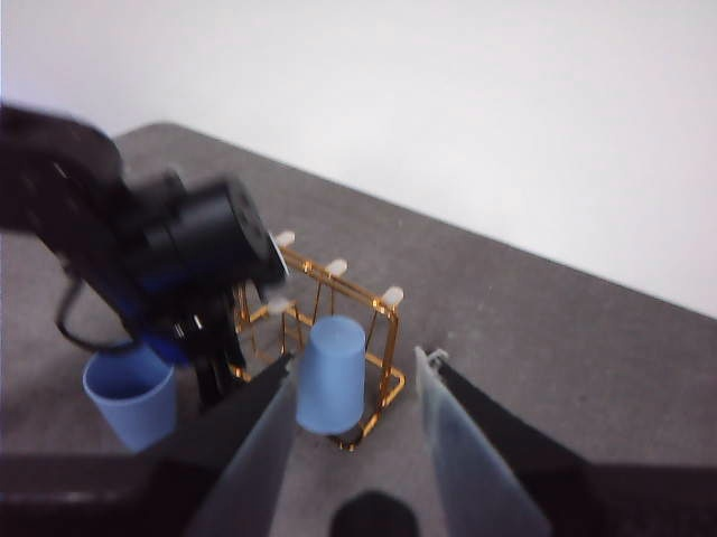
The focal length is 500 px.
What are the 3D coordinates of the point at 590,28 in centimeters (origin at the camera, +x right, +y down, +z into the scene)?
(29.2, -31.2, 66.3)

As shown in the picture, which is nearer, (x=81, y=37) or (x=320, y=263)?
(x=320, y=263)

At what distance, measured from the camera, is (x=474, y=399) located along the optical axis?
10.3cm

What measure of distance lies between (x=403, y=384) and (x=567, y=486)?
0.592m

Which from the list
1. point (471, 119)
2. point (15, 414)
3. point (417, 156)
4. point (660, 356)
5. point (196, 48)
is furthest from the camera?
point (196, 48)

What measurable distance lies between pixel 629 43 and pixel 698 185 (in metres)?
0.223

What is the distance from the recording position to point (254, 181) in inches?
38.19

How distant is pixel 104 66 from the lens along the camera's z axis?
1106mm

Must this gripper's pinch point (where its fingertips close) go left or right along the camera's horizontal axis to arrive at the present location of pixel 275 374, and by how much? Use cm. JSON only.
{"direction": "left", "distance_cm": 2.0}

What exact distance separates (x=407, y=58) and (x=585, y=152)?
309 mm

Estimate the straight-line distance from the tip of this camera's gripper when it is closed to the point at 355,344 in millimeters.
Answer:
362

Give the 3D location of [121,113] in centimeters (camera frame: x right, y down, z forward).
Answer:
(-56.5, -35.4, 116.8)

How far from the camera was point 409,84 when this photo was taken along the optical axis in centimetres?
82.2

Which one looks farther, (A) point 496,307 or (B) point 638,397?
(A) point 496,307

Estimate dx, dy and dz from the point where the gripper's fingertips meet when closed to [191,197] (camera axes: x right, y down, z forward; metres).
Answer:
(-0.109, -0.069, 0.179)

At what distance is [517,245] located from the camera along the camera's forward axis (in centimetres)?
89.8

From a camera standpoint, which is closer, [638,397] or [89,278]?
[89,278]

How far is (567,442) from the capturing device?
60.1cm

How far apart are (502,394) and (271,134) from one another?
67.2cm

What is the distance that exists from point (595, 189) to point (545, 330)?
0.235 m

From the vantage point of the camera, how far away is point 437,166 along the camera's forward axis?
883 millimetres

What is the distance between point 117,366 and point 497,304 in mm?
522

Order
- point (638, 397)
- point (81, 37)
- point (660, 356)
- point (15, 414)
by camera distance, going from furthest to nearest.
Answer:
point (81, 37) → point (660, 356) → point (638, 397) → point (15, 414)

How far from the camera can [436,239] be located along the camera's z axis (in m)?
0.886

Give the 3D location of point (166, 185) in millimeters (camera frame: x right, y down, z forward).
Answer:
(-127, -52, 320)

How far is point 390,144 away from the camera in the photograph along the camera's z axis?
2.961ft

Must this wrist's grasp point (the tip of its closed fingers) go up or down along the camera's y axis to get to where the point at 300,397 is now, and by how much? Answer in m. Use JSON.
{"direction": "down", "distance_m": 0.111}
